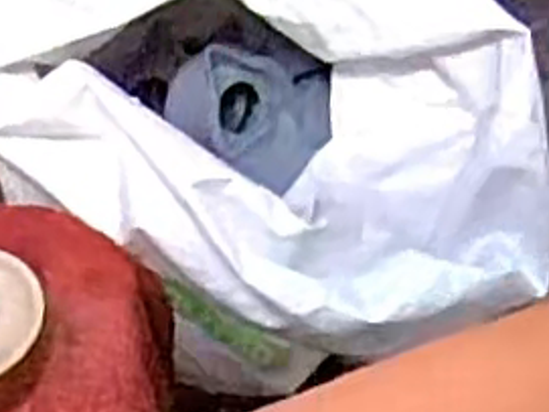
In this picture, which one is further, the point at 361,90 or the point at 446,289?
the point at 361,90

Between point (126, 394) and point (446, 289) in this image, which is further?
point (446, 289)

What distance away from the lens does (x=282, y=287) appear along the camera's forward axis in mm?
726

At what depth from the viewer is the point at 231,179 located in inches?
28.07

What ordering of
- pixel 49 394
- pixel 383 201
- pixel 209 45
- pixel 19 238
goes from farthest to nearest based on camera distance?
pixel 209 45
pixel 383 201
pixel 19 238
pixel 49 394

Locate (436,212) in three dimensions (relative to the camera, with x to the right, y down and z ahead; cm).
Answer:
(10.9, 0.4, 84.0)

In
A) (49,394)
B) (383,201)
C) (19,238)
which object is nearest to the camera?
(49,394)

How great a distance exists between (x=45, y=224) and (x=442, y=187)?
10.70 inches

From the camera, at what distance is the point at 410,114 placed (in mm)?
849

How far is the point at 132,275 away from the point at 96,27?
0.16 meters

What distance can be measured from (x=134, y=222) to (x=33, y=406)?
0.14 meters

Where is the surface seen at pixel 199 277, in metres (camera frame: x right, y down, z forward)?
(-0.045, 0.043, 0.740)

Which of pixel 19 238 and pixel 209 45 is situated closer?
pixel 19 238

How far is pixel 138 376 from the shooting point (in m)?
0.68

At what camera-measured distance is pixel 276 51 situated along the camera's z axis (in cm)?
95.6

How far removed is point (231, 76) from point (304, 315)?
284 millimetres

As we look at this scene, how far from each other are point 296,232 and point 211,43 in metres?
0.28

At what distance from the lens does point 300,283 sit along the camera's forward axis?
72.7cm

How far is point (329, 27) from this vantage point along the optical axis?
0.79 meters

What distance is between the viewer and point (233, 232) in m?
0.72

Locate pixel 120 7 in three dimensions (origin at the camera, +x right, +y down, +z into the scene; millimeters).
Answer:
(-97, -126, 765)

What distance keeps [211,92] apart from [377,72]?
0.16m

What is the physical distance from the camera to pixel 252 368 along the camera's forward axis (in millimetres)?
835
